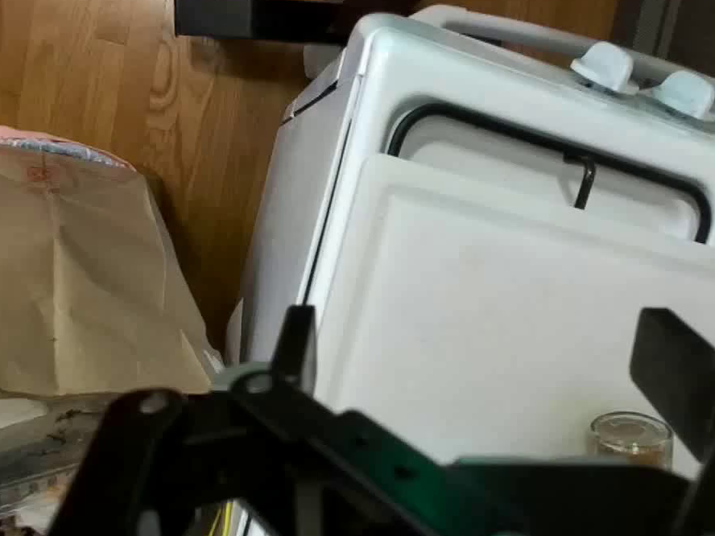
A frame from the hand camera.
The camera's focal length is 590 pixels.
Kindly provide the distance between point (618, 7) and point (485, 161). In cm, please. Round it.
Close to 119 centimeters.
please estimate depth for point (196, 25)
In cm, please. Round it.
106 centimeters.
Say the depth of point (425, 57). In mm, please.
Maybe 346 millimeters.
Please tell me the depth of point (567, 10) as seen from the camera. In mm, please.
That's 1328 millimeters.
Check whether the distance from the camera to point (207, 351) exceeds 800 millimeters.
no
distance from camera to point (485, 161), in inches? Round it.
Somewhere near 14 inches.
